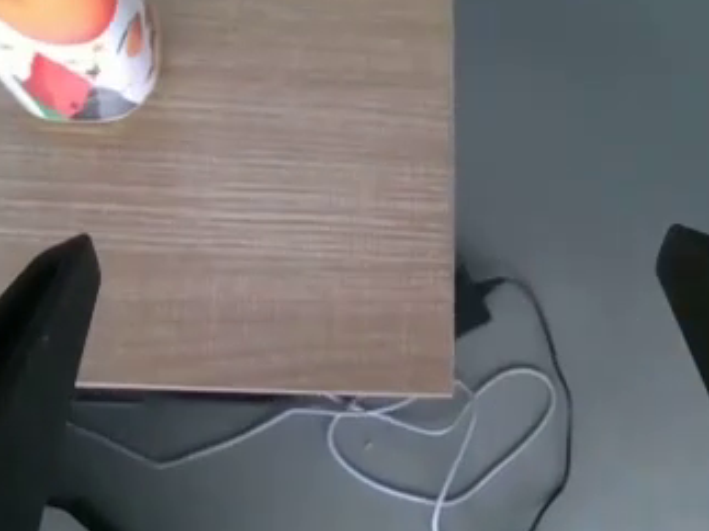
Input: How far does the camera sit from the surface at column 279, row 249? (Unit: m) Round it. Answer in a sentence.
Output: The camera sees the surface at column 279, row 249 at a depth of 0.32 metres.
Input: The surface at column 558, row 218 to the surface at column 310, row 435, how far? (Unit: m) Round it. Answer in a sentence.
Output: The segment joining the surface at column 558, row 218 and the surface at column 310, row 435 has a length of 0.51 metres.
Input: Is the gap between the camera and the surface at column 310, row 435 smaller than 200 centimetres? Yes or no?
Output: Yes.
